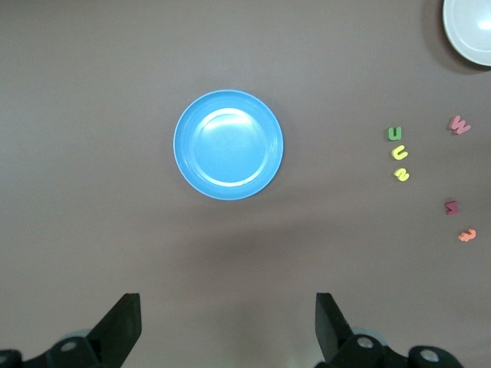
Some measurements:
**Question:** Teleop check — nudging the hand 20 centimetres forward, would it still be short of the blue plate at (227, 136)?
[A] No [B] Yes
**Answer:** [B] Yes

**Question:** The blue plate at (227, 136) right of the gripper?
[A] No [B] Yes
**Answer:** [A] No

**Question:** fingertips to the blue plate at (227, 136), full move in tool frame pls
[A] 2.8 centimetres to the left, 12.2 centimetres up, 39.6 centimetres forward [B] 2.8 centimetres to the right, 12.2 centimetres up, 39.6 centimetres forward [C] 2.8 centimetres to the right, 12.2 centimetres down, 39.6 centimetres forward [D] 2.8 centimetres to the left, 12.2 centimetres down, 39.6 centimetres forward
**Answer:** [A] 2.8 centimetres to the left, 12.2 centimetres up, 39.6 centimetres forward

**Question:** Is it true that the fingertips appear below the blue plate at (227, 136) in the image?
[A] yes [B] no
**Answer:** [A] yes

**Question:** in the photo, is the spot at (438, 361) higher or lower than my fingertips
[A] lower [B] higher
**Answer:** [A] lower

